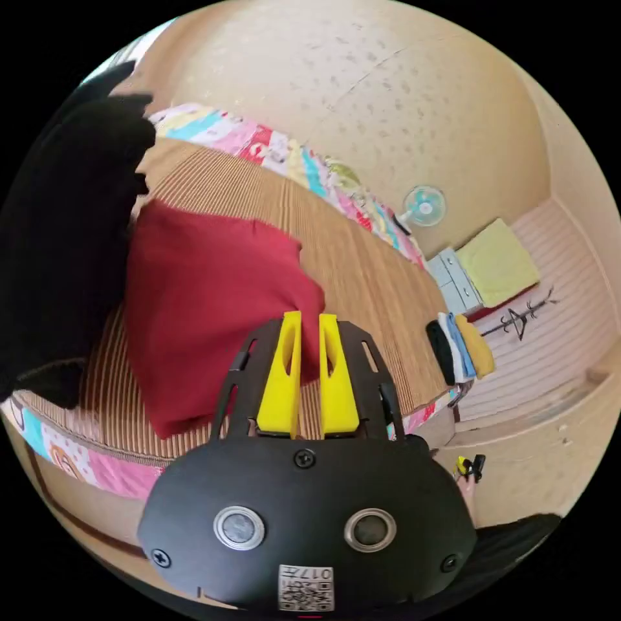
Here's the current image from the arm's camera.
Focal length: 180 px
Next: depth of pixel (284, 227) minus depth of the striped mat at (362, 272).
-16.0 cm.

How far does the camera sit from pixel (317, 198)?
73.4 cm.

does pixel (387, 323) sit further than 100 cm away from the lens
No.

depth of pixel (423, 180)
136.2 cm.

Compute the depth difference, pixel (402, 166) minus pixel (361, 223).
34.0 cm.

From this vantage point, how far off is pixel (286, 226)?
50.4 cm.

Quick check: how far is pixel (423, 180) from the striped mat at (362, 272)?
174.1 cm.

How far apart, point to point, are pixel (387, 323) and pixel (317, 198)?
62.8 cm.

